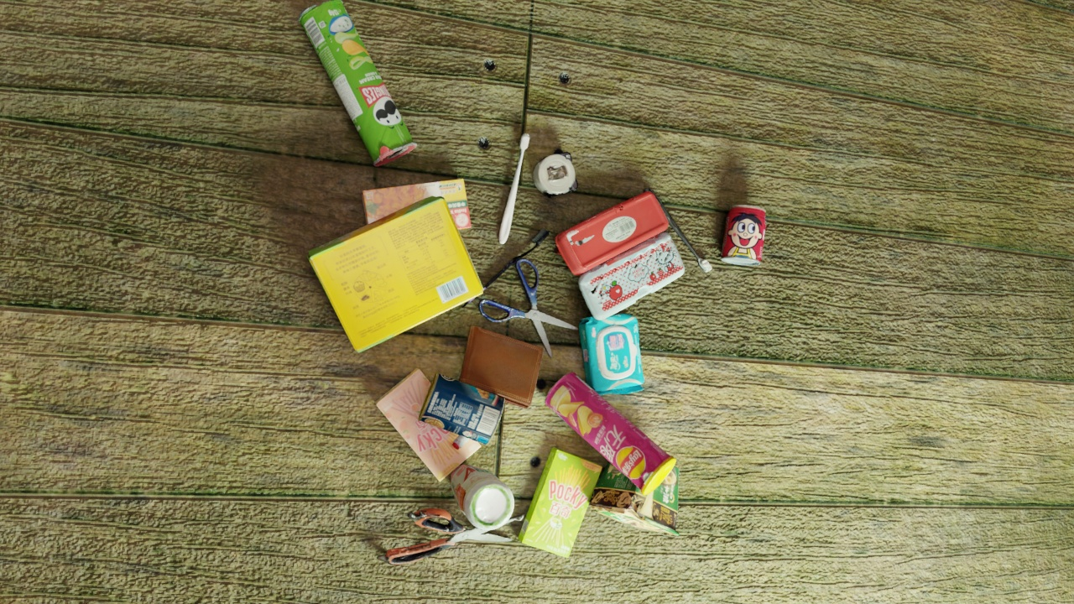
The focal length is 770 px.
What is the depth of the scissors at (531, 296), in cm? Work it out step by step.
Edges: (488, 299), (550, 357)
True span parallel to the image plane ~ 13.5 cm
Apparent span = sqrt((550 - 488)**2 + (357 - 299)**2) = 85 px
Distance = focal length * true span / apparent span = 770 * 13.5 / 85 = 122.3 cm
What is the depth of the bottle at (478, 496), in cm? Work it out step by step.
Edges: (454, 496), (514, 497)
True span parallel to the image plane ~ 8.5 cm
Apparent span = sqrt((514 - 454)**2 + (497 - 496)**2) = 60 px
Distance = focal length * true span / apparent span = 770 * 8.5 / 60 = 109.1 cm
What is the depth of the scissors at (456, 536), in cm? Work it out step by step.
Edges: (385, 561), (508, 536)
True span parallel to the image plane ~ 18.8 cm
Apparent span = sqrt((508 - 385)**2 + (561 - 536)**2) = 126 px
Distance = focal length * true span / apparent span = 770 * 18.8 / 126 = 114.9 cm
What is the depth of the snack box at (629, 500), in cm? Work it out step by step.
Edges: (590, 501), (678, 501)
True span parallel to the image plane ~ 14.1 cm
Apparent span = 678 - 590 = 88 px
Distance = focal length * true span / apparent span = 770 * 14.1 / 88 = 123.4 cm
